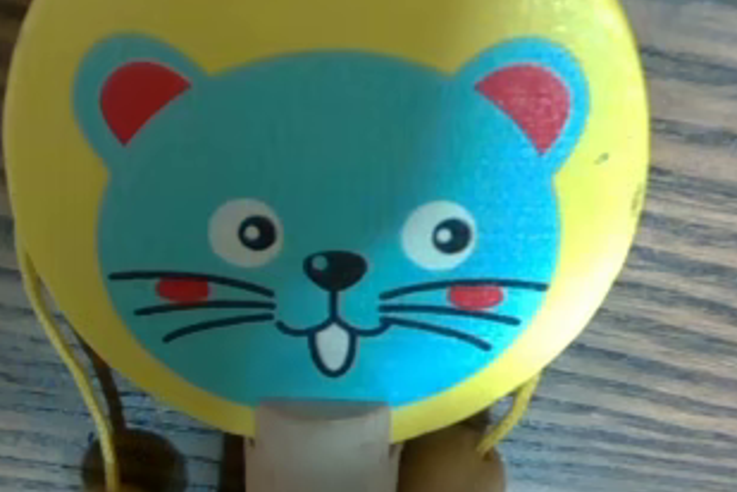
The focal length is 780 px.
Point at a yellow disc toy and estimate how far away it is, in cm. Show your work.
Position in the image: (325, 118)
Edge pixels: (5, 145), (647, 145)
Span in pixels = 647 - 5 = 642 px
Actual span: about 4.8 cm
Distance from the camera = focal length * actual span / span in pixels = 780 * 4.8 / 642 = 5.8 cm
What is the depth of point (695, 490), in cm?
8.9
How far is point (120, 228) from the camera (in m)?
0.06
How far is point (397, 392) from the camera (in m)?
0.07
